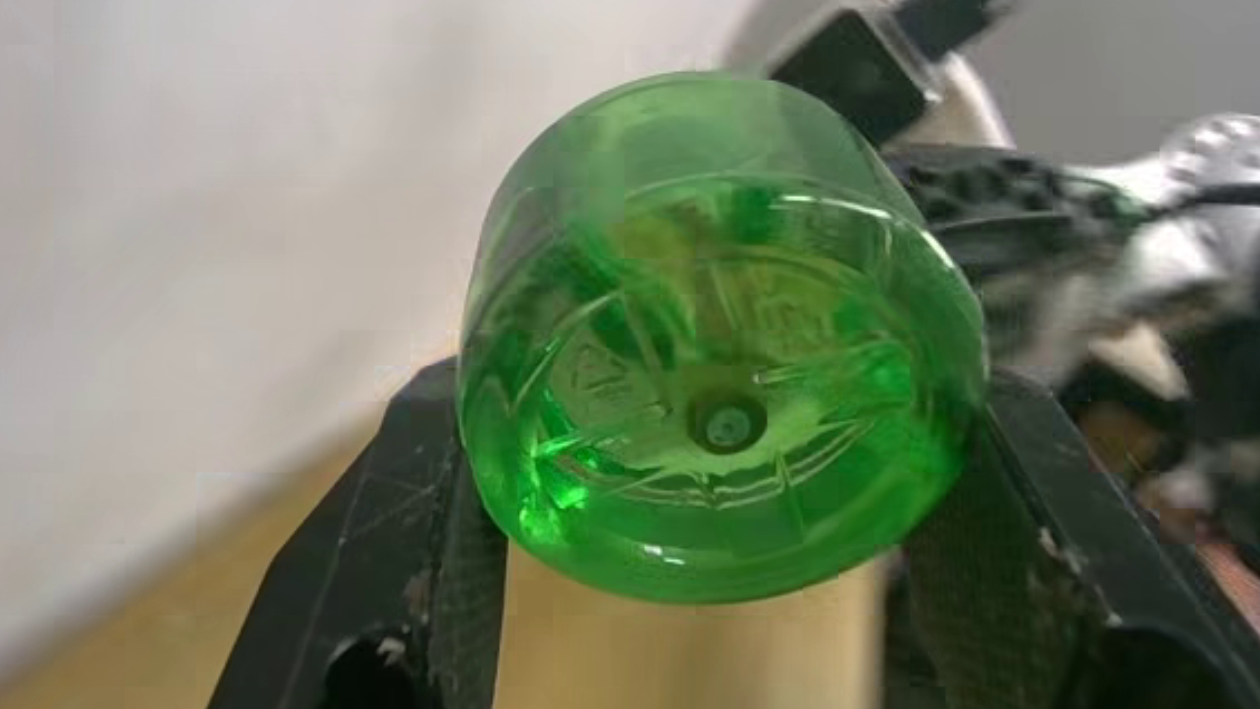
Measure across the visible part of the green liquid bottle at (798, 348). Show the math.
True size ≈ 4.3 cm
Edge pixels: (467, 313), (984, 368)
Size in pixels = √((984 − 467)² + (368 − 313)²) = 520 px
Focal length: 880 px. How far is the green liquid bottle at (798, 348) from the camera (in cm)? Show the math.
Depth = focal length × true size ÷ size in pixels = 880 × 4.3 ÷ 520 = 7.3 cm
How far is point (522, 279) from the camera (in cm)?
6.8
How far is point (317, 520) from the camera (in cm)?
6.6
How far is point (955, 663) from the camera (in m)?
0.075
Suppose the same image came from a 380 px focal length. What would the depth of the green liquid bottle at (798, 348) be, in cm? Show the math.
Depth = focal length × true size ÷ size in pixels = 380 × 4.3 ÷ 520 = 3.1 cm
